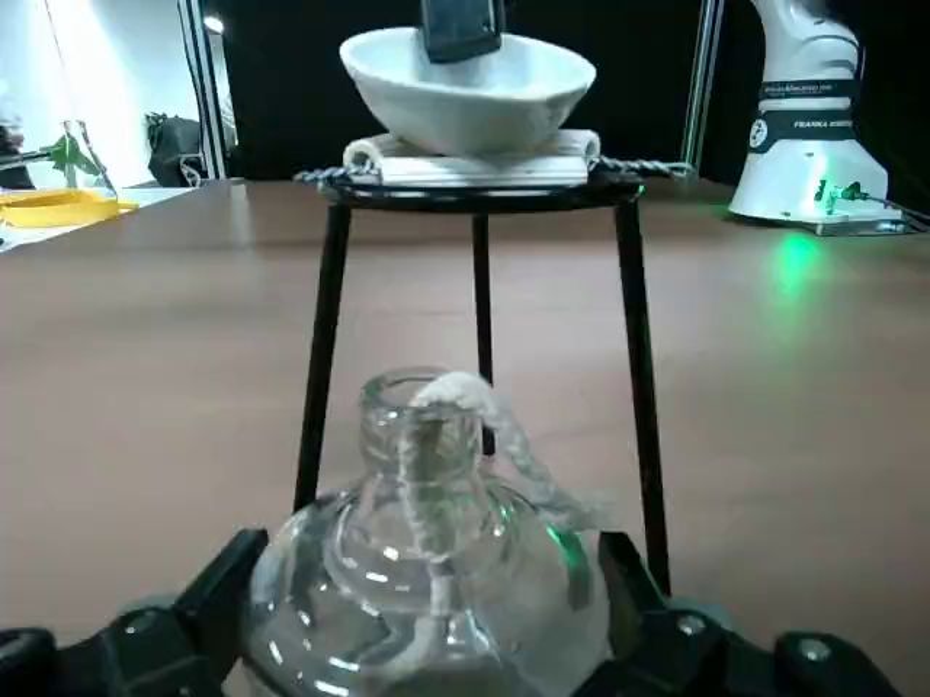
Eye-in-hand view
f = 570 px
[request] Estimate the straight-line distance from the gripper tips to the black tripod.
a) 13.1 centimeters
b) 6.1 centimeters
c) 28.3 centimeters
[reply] b
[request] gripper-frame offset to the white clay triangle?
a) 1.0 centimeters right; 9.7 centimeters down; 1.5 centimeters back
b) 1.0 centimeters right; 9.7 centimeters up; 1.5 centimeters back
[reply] b
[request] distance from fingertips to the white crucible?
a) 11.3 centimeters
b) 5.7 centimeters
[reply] a
